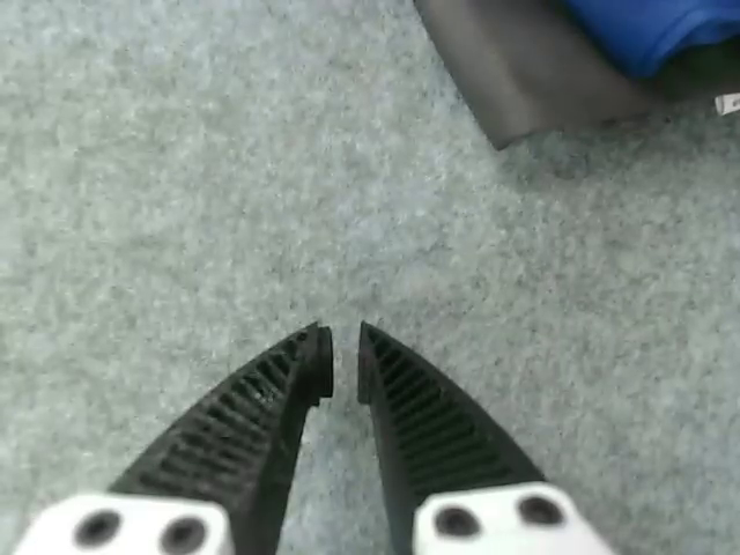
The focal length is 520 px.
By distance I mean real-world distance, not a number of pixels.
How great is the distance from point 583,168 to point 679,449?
78 mm

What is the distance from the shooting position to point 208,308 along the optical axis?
0.133 metres

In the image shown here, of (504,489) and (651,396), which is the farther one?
(651,396)

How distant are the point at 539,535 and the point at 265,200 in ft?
0.320

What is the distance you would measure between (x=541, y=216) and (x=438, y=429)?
0.233 feet

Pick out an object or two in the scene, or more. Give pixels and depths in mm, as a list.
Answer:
- blue shirt [649,29]: 112 mm

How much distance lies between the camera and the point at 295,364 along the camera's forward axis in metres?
0.110

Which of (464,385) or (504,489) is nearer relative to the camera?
(504,489)

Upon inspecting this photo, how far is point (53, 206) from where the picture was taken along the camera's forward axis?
13.2 centimetres

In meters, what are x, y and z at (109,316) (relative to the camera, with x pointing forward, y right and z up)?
(0.131, -0.063, -0.011)

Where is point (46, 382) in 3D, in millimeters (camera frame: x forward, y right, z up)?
(129, -77, -27)

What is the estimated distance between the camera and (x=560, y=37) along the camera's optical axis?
125 mm

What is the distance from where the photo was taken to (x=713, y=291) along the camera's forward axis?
143mm

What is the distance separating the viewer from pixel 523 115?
4.78 inches

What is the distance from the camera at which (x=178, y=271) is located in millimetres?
133

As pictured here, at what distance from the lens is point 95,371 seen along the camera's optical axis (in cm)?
13.0

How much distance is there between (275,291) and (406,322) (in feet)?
0.113
